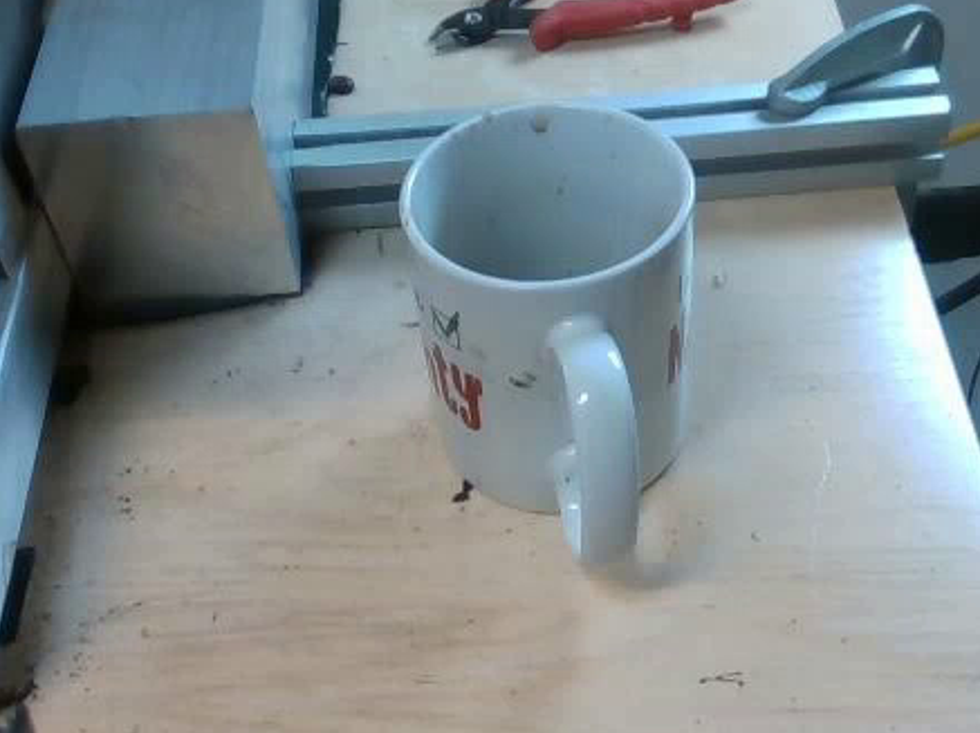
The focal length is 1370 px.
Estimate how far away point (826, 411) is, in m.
0.45
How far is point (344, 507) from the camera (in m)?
0.44
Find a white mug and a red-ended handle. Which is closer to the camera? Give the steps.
White mug: pixel (548, 216), depth ~ 43.7 cm
Red-ended handle: pixel (577, 19), depth ~ 59.8 cm
Compare the depths: 43.7 < 59.8
Answer: white mug
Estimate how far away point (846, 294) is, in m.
0.49
